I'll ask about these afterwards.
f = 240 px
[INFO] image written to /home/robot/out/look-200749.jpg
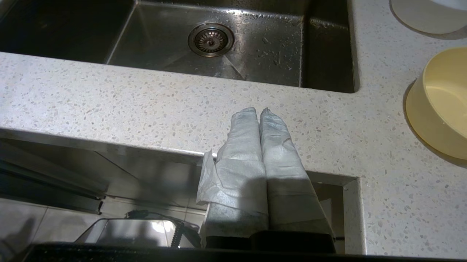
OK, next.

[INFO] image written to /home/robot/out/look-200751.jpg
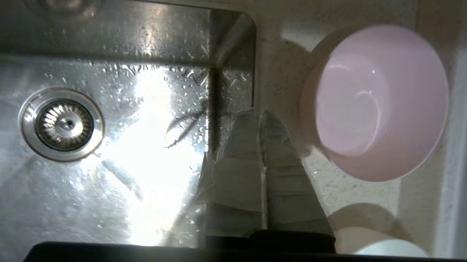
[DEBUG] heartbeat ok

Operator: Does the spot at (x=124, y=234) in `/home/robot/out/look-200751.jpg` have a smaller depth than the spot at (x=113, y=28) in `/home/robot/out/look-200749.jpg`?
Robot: Yep
